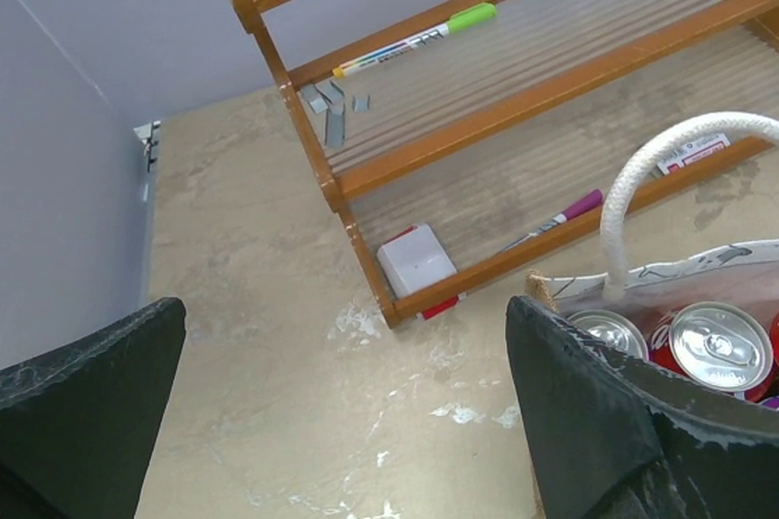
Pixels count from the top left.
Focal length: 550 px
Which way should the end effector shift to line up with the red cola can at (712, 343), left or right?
Looks like right.
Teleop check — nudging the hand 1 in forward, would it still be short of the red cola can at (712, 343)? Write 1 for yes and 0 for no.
1
